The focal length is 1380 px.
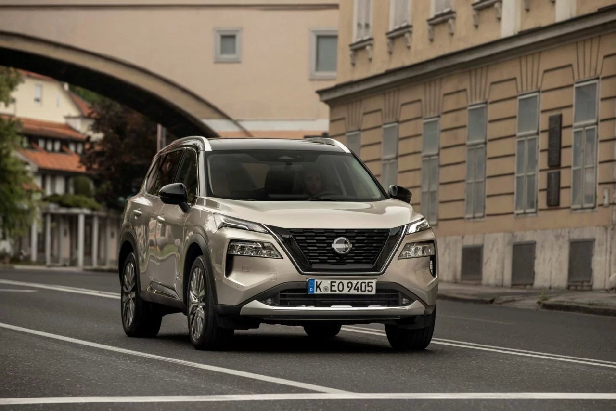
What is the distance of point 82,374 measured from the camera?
370 inches

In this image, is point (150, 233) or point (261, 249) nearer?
point (261, 249)

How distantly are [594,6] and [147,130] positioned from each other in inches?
1757

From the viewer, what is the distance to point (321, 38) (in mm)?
42969

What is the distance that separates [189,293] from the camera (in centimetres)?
1164

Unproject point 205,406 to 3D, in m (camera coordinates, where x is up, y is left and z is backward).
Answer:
(-1.13, 0.58, -7.76)

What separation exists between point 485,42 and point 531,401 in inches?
841

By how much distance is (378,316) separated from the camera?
439 inches

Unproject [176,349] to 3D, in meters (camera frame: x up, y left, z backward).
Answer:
(-1.21, 1.11, -11.63)

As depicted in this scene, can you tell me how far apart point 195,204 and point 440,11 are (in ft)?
66.8

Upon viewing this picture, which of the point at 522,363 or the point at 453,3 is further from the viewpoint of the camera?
the point at 453,3

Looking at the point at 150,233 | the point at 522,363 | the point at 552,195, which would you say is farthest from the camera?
the point at 552,195

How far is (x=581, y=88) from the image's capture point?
25.4 meters

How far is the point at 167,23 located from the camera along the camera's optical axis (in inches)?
1674

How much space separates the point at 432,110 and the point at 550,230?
643 centimetres

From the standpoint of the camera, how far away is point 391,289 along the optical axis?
36.8 ft

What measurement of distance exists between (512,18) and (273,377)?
777 inches

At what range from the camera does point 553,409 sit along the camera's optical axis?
25.8 feet

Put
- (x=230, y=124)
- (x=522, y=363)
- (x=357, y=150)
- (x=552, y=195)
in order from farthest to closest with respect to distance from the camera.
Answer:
1. (x=230, y=124)
2. (x=357, y=150)
3. (x=552, y=195)
4. (x=522, y=363)

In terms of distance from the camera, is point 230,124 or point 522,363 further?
point 230,124

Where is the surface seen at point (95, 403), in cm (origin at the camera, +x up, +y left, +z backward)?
(-113, 122, -791)

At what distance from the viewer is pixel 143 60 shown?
139 ft

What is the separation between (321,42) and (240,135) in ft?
12.7
